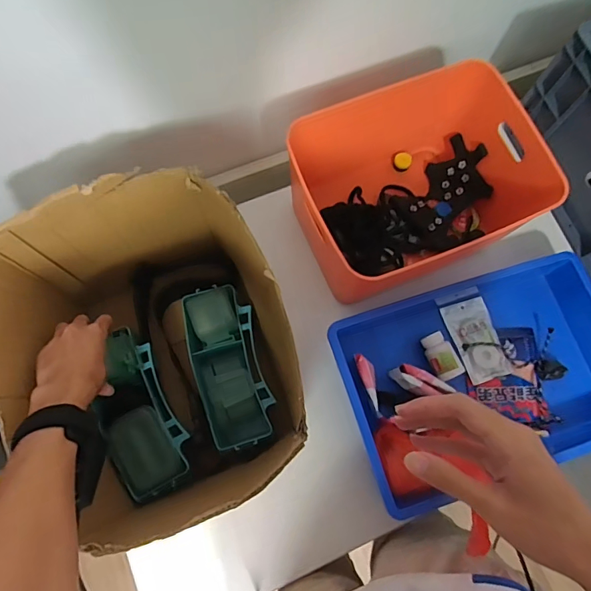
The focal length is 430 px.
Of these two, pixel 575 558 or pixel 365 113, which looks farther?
pixel 365 113

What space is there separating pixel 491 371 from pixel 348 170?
1.398ft

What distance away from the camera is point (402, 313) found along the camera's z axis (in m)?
0.72

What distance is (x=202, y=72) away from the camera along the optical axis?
0.79 meters

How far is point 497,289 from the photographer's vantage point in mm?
742

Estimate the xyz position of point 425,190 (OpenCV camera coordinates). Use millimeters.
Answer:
(239, -192, 790)

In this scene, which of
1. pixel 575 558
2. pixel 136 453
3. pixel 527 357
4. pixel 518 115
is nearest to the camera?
pixel 575 558

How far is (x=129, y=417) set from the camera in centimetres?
57.5

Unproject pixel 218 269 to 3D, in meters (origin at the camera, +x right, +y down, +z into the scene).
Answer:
(-0.124, -0.041, 0.693)

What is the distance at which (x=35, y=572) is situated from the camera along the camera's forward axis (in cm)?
24.9

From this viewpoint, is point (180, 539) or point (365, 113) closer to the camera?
point (180, 539)

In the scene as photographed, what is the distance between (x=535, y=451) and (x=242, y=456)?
1.359 feet

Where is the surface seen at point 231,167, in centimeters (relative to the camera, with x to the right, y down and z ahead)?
(-12.7, -25.4, 85.5)

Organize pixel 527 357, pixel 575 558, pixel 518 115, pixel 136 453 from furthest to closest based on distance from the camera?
pixel 527 357, pixel 518 115, pixel 136 453, pixel 575 558

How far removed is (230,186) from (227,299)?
0.34m

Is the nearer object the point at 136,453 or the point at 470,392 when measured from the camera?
the point at 136,453

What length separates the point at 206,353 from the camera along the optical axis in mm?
636

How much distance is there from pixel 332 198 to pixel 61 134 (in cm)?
48.7

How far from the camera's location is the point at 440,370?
0.69 m

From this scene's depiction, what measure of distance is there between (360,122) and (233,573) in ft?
2.54

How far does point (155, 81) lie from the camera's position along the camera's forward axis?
76.7 centimetres

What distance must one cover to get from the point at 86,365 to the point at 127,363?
142mm

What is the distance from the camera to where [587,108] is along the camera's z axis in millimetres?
674
